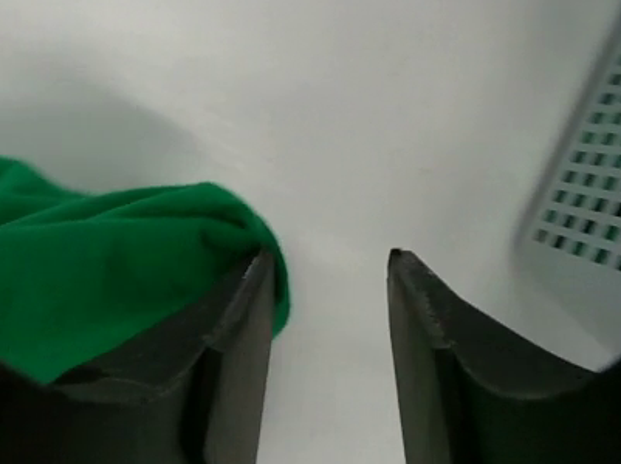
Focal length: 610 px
**From this vantage point, how far off is the spot at (324, 266) in centimeters? Number only.**
26.4

**How much distance separates the camera from the spot at (17, 54) in centimeters? Number only.**
19.0

**Identify whichever of the spot at (113, 8) and the spot at (301, 371) lies farther from the camera.**
spot at (301, 371)

**Work out how far the spot at (265, 147) is from the camera's viewpoint. (Unit: centimeters) Number only.**
23.6

**How far away does the spot at (304, 138) sit from the point where this was shot in centimeters? Number only.**
24.2

**Q: distance between the spot at (304, 138) and the spot at (113, 8) in centimeters? Number only.**
8.5

**what is distance between the spot at (347, 34) and the spot at (17, 54)
(Unit: centimeters) Number only.**
12.0

**is the spot at (347, 34) further away than 60cm from cam
Answer yes or no.**
No

